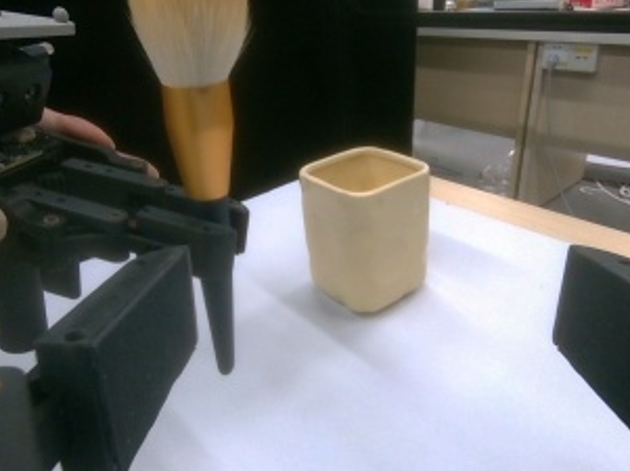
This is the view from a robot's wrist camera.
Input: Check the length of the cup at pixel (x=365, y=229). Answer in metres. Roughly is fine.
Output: 0.14 metres
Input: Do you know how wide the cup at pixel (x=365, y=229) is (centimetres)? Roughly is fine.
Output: 10 centimetres
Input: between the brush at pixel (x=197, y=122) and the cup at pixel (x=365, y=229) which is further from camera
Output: the cup
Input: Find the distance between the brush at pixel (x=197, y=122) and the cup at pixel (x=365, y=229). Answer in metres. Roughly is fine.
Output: 0.18 metres
